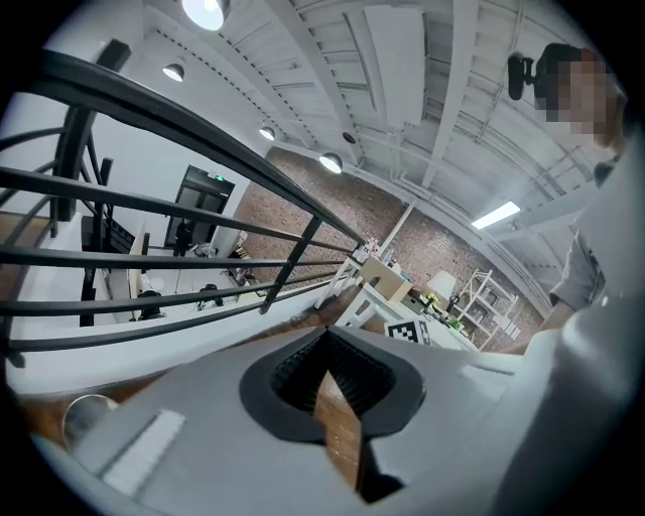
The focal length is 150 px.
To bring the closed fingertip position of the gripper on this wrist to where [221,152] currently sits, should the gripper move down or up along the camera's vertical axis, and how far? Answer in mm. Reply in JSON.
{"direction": "up", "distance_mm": 324}

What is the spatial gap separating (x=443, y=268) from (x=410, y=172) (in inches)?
93.46

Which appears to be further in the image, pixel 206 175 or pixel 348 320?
pixel 206 175

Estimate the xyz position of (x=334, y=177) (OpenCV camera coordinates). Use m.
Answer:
(0.370, -2.255, 4.136)

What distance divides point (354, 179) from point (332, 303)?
11.098 ft

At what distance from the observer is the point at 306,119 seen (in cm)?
328.3

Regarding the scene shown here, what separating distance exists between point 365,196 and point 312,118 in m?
2.473

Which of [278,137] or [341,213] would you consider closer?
[341,213]

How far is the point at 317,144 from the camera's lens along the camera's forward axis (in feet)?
14.771

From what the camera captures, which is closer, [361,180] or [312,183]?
[361,180]

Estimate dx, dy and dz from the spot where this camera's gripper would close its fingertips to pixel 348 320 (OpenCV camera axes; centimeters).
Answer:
(15.2, 33.9, 75.2)

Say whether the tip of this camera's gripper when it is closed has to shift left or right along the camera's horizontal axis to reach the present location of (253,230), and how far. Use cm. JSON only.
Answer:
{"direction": "left", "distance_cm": 28.5}

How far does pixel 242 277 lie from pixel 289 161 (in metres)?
4.382

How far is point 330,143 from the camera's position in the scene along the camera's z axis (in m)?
4.068

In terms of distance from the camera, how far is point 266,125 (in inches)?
168.69

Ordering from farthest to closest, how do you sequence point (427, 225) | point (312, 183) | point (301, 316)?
point (312, 183), point (427, 225), point (301, 316)

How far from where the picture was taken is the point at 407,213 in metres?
3.197

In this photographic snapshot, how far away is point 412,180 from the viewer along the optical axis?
3.158 metres

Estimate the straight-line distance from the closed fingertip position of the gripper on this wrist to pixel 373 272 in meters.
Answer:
0.773

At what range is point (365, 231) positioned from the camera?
3.752 meters

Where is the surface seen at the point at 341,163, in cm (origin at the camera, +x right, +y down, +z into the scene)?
(38.8, -180.1, 271.5)

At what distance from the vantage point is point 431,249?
10.102 feet

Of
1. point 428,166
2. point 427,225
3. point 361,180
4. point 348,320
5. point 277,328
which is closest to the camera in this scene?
point 348,320

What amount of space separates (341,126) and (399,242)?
2830 mm

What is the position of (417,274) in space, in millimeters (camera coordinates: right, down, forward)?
(2249, 450, 3200)

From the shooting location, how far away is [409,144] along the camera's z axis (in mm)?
2213

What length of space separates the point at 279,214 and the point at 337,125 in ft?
10.113
